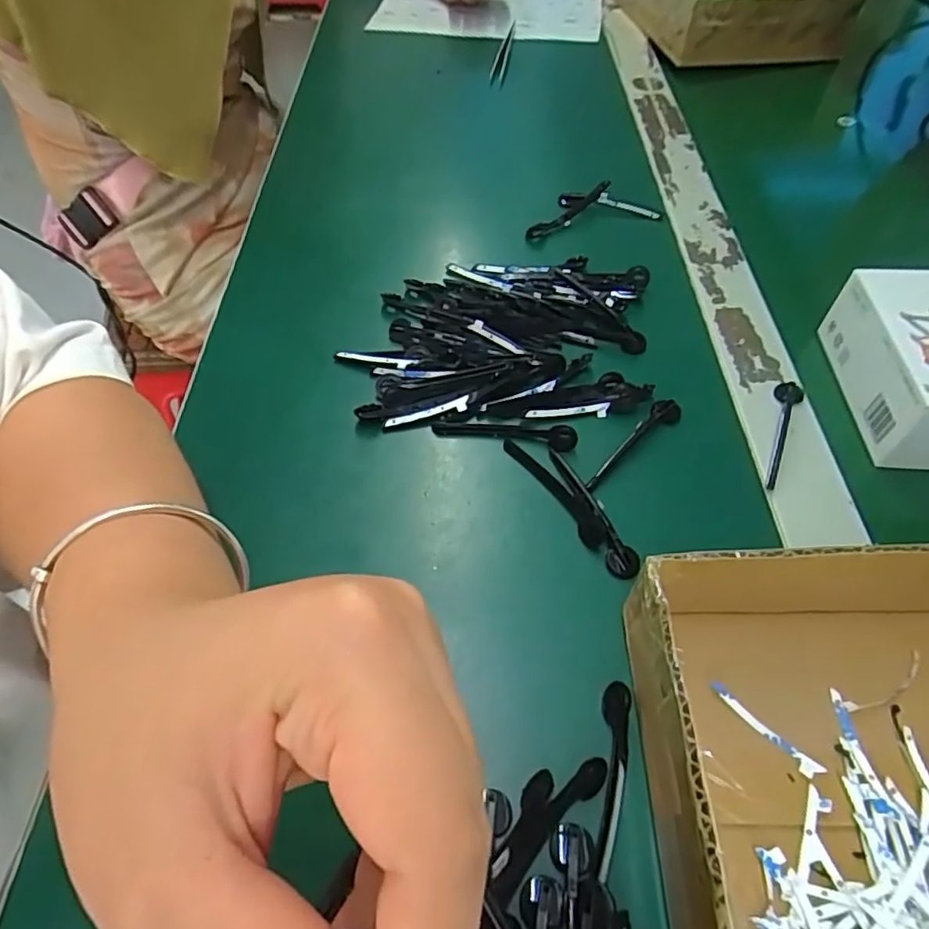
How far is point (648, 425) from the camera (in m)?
0.296
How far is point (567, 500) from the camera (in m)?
0.284
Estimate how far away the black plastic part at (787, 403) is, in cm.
30.8
